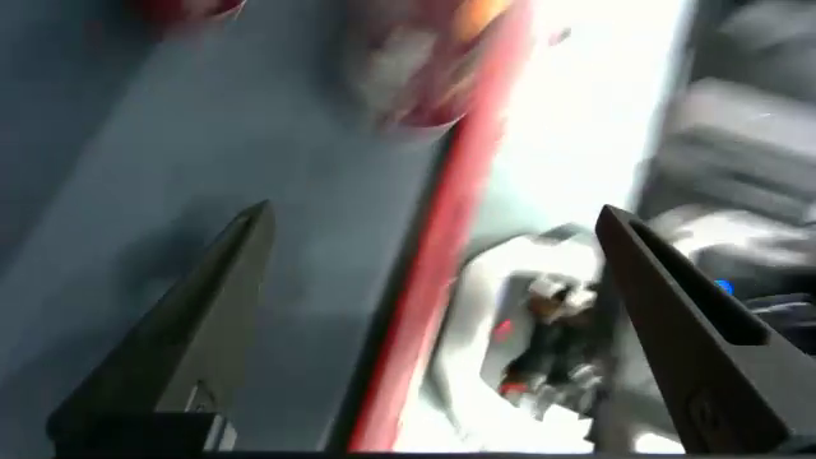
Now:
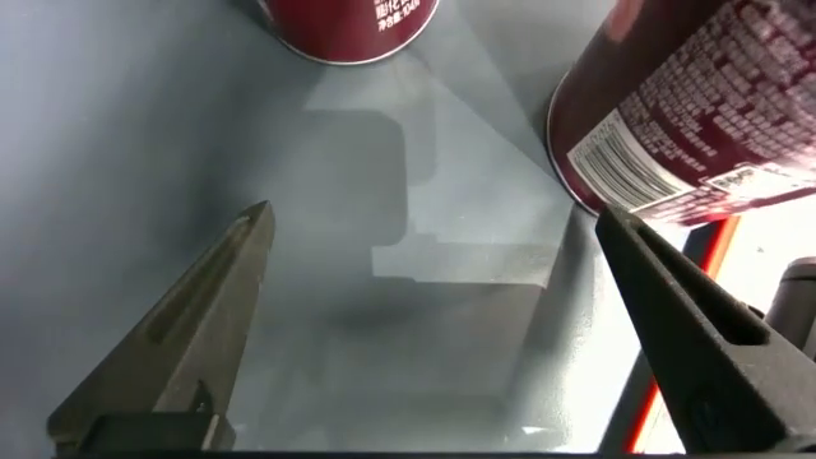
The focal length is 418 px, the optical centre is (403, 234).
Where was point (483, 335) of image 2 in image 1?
[303, 216]
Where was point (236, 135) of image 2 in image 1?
[96, 84]
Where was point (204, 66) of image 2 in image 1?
[66, 32]
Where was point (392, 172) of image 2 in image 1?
[229, 107]
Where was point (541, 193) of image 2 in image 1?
[344, 116]
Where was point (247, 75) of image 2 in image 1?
[107, 39]
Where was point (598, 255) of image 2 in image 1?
[387, 156]
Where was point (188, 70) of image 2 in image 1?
[50, 35]
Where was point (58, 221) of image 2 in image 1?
out of view
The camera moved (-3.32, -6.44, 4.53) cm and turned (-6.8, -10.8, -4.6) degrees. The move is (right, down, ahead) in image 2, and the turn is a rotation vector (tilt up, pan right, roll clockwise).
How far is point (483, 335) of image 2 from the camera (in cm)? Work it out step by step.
In image 1: (303, 216)
Lens distortion: small
Without the rotation = (303, 216) rotated by (6.8, 10.8, 4.6) degrees = (387, 162)
Parallax in y = 162 - 335 = -173 px
Pixels from centre = 162 - 234 = -72 px
Depth = (focal length * move down - pixels from centre * move ahead) / parallax = (418 * (-6.44) - (-72) * 4.53) / (-173) = (-2691.92 - (-326.16)) / (-173) = -2365.76 / (-173) = 13.7 cm
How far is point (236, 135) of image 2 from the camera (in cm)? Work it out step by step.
In image 1: (96, 84)
Lens distortion: small
Without the rotation = (96, 84) rotated by (6.8, 10.8, 4.6) degrees = (205, 25)
Parallax in y = 25 - 135 = -110 px
Pixels from centre = 25 - 234 = -209 px
Depth = (focal length * move down - pixels from centre * move ahead) / parallax = (418 * (-6.44) - (-209) * 4.53) / (-110) = (-2691.92 - (-946.77)) / (-110) = -1745.15 / (-110) = 15.9 cm
